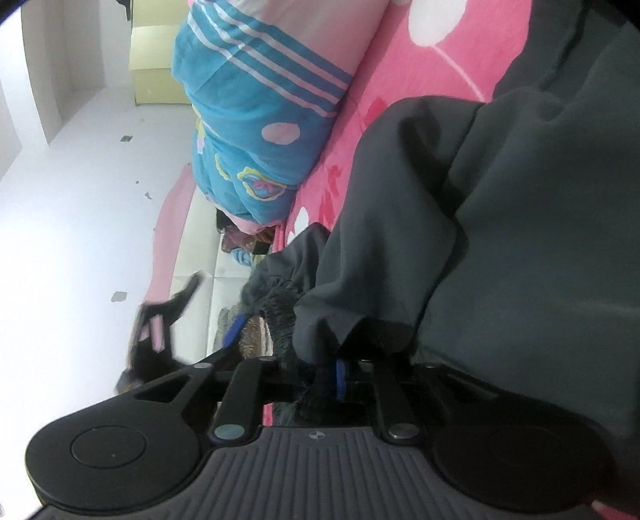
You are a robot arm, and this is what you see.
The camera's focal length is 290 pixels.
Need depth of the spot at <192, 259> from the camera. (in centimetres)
122.7 centimetres
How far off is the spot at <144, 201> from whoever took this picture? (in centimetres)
137.6 centimetres
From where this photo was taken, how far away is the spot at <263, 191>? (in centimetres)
62.4 centimetres
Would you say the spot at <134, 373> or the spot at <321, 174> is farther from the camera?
The spot at <321, 174>
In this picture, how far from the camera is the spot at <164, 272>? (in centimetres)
119.7 centimetres
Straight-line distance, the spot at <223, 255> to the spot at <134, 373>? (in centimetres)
104.5 centimetres
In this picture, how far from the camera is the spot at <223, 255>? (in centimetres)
125.1 centimetres
